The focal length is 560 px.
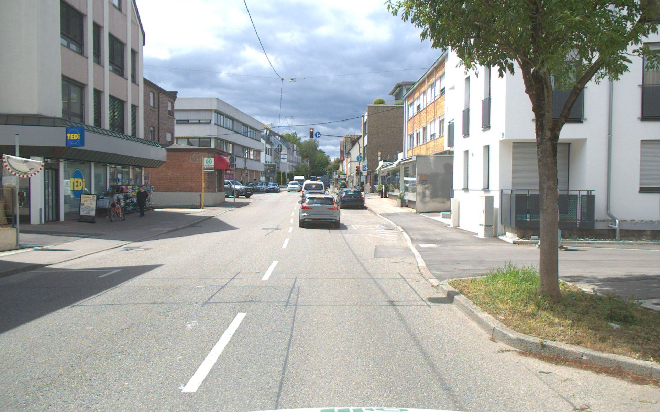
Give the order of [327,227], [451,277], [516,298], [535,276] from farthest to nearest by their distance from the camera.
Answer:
[327,227]
[451,277]
[535,276]
[516,298]

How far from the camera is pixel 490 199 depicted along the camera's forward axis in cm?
1915

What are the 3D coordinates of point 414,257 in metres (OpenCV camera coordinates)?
(2.03, 1.35, 14.32)

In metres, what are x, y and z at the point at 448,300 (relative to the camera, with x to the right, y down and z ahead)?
(1.71, 1.41, 8.41)

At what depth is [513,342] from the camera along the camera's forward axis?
587 centimetres

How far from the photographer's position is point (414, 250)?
53.4ft

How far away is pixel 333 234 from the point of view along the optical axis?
21.6 metres

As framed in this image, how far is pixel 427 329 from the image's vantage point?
6.68 meters

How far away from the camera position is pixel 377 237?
20808mm

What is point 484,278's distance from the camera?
960 centimetres

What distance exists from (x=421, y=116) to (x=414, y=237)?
2958cm

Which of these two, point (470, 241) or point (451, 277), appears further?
point (470, 241)

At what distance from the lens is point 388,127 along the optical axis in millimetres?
71990

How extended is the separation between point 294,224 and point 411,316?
20.2 m

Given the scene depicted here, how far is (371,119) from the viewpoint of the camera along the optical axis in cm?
7192

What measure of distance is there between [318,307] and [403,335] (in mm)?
1816

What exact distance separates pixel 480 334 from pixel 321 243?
11.6 metres

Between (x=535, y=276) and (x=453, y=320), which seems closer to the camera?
(x=453, y=320)

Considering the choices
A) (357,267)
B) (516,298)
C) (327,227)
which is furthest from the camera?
(327,227)

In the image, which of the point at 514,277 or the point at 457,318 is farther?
the point at 514,277

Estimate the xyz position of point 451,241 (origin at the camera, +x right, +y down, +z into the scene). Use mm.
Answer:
(3864, 1236, 18458)

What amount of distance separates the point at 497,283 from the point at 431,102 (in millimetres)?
36361

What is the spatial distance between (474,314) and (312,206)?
17.2 metres
